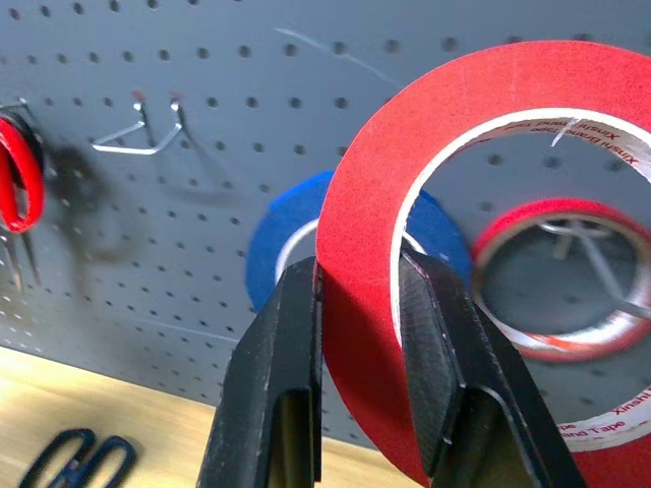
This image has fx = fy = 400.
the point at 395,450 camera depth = 8.8 centimetres.
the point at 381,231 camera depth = 9.3 centimetres.
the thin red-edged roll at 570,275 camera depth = 20.8 centimetres.
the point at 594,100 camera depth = 8.9 centimetres.
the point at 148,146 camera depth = 25.8 centimetres.
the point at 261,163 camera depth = 23.8 centimetres.
